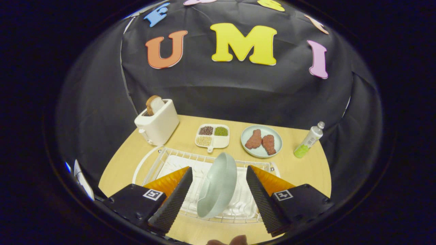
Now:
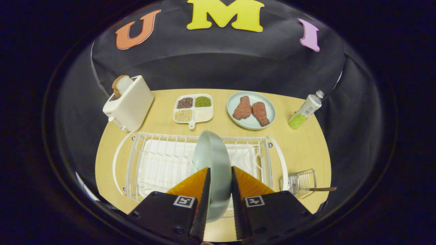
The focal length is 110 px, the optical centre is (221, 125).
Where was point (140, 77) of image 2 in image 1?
[170, 101]
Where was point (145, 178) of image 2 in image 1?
hidden
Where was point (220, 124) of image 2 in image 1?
[234, 151]
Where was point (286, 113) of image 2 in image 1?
[292, 144]
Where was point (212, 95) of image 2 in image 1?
[229, 127]
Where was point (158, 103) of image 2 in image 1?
[182, 126]
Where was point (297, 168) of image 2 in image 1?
hidden
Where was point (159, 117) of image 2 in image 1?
[182, 139]
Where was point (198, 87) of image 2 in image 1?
[218, 118]
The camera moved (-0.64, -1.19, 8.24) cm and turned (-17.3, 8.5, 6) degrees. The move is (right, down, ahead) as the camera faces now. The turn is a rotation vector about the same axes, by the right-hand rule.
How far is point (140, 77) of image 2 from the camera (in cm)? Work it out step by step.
Match in image 1: (170, 101)
Lens distortion: too large to triangulate
Depth by eye ≈ 31.5 cm
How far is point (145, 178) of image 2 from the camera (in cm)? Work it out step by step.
Match in image 1: hidden, so can't triangulate
Depth by eye ≈ 25.3 cm
